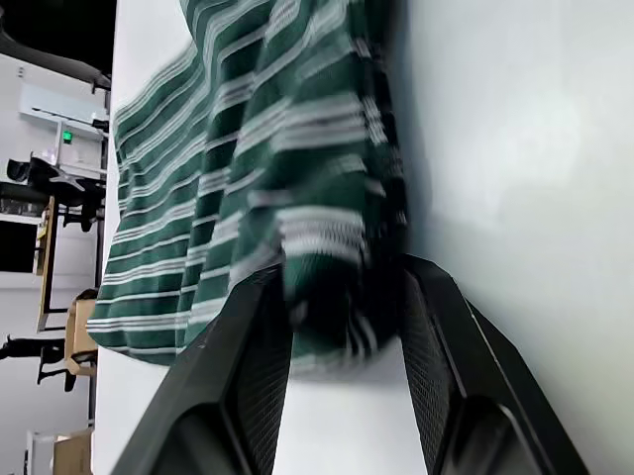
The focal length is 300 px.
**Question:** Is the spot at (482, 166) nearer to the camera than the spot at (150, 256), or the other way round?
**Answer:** The spot at (482, 166).

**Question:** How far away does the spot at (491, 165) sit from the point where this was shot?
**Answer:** 80 millimeters.

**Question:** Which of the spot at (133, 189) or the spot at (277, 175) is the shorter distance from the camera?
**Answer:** The spot at (277, 175).

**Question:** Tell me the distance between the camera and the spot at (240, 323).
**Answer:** 64 millimeters.

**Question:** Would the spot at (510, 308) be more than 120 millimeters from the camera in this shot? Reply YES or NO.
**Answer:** NO.

